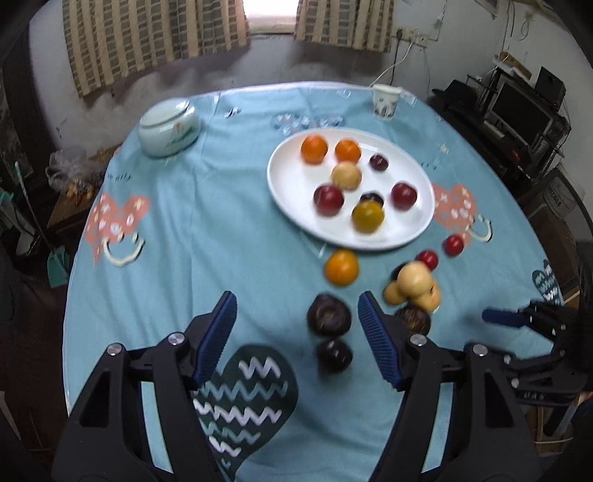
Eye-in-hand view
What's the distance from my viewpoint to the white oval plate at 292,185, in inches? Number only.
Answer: 12.9
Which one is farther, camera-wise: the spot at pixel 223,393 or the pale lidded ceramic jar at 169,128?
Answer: pale lidded ceramic jar at 169,128
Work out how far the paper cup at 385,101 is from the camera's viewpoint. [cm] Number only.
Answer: 44.5
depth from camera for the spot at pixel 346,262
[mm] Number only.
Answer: 239
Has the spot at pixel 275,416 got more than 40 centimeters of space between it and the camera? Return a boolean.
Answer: false
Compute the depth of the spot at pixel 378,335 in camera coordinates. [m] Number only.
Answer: 0.087
